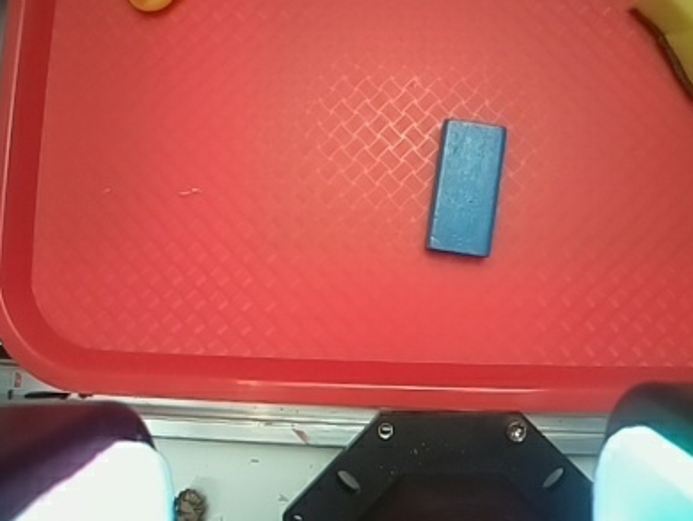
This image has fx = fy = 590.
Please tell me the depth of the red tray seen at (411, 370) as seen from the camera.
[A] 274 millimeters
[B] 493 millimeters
A
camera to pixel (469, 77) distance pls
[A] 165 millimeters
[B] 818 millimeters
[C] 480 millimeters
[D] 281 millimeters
D
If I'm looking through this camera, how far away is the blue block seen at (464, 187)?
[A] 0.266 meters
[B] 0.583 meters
A
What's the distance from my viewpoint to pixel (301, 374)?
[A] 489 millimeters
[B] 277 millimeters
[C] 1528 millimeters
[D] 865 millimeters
B
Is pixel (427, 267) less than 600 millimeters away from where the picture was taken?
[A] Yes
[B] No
A
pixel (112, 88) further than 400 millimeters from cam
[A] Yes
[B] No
B
